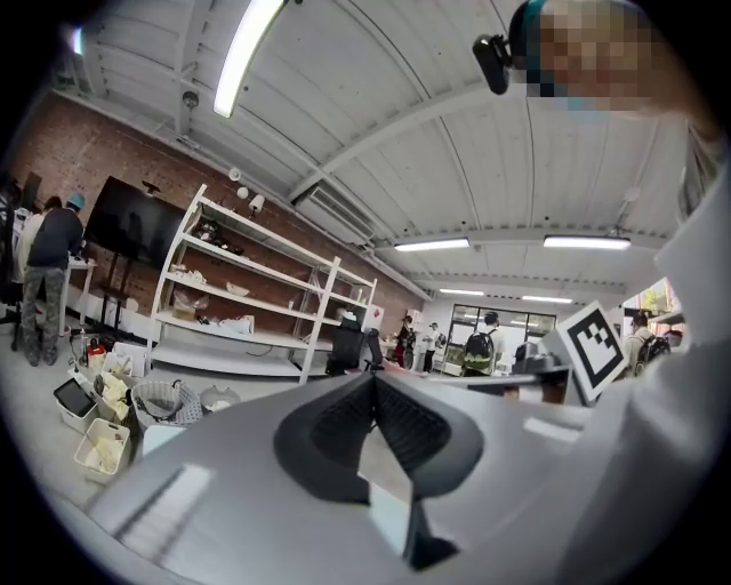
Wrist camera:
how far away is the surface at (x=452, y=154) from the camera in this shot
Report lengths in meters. ~1.3m
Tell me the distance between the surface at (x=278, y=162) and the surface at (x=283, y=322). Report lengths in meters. ~2.4m
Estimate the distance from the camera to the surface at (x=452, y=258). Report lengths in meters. ~3.4m
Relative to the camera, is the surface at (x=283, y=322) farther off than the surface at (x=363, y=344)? No
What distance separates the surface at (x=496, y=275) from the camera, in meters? ~3.5m
